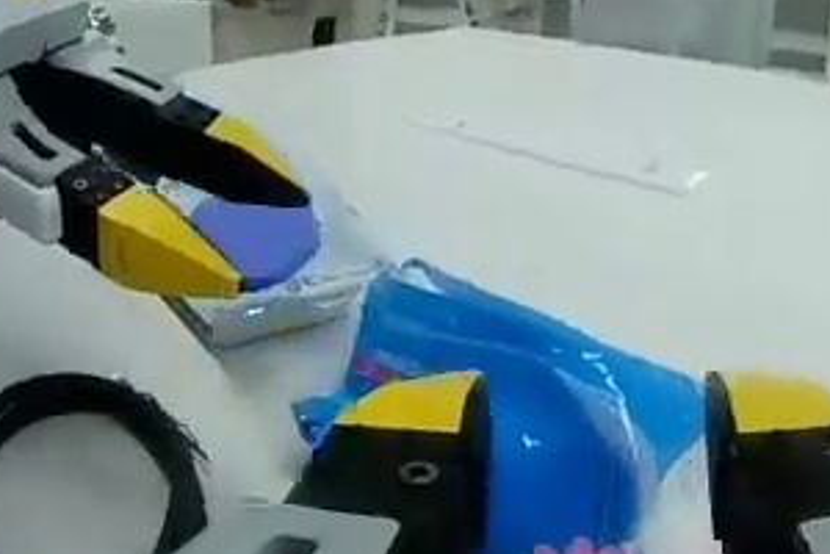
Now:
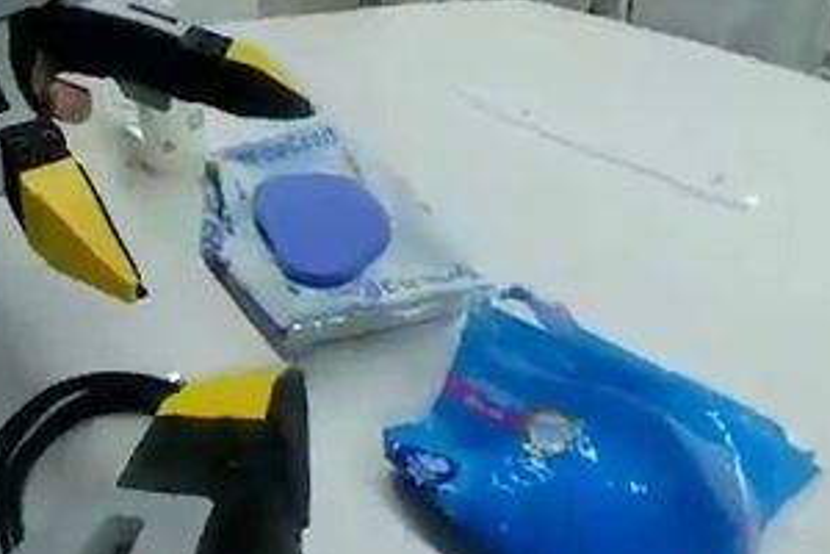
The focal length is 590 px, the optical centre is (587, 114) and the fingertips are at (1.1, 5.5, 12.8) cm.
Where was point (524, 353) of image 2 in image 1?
[417, 317]
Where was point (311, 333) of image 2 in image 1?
[236, 327]
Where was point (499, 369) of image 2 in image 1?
[395, 336]
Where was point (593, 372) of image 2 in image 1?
[482, 328]
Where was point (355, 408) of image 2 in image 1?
[281, 393]
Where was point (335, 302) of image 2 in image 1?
[258, 298]
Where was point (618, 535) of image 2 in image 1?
[517, 494]
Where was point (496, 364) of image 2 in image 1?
[392, 331]
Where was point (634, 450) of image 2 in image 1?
[526, 403]
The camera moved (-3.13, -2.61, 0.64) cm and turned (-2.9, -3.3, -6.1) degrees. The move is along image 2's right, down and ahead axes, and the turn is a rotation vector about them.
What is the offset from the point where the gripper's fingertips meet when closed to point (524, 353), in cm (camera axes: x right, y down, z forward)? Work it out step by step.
Same point in image 1: (417, 317)
Lens distortion: noticeable, but triangulation still works here
Corrected for the turn = (417, 317) rotated by (2.9, 3.3, 6.1) degrees = (437, 265)
Parallax in y = 265 - 353 = -88 px
Pixels from centre = 265 - 114 = 151 px
Depth = (focal length × move down - pixels from centre × move ahead) / parallax = (590 × (-2.61) - 151 × 0.64) / (-88) = (-1539.9 - 96.64) / (-88) = -1636.54 / (-88) = 18.6 cm
Right of the camera ≈ -2.1 cm
Down from the camera ≈ 8.0 cm
From the fingertips = (right, down, depth) - fingertips = (-2.1, 8.0, 18.6) - (1.1, 5.5, 12.8) = (-3.2, 2.5, 5.8) cm
Between the fingers? no
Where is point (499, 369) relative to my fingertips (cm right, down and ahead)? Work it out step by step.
Same point in image 1: (395, 336)
Lens distortion: noticeable, but triangulation still works here
Corrected for the turn = (395, 336) rotated by (2.9, 3.3, 6.1) degrees = (415, 280)
Parallax in y = 280 - 369 = -89 px
Pixels from centre = 280 - 114 = 166 px
Depth = (focal length × move down - pixels from centre × move ahead) / parallax = (590 × (-2.61) - 166 × 0.64) / (-89) = (-1539.9 - 106.24) / (-89) = -1646.14 / (-89) = 18.5 cm
Right of the camera ≈ -3.0 cm
Down from the camera ≈ 8.6 cm
From the fingertips = (right, down, depth) - fingertips = (-3.0, 8.6, 18.5) - (1.1, 5.5, 12.8) = (-4.1, 3.1, 5.7) cm
Between the fingers? no
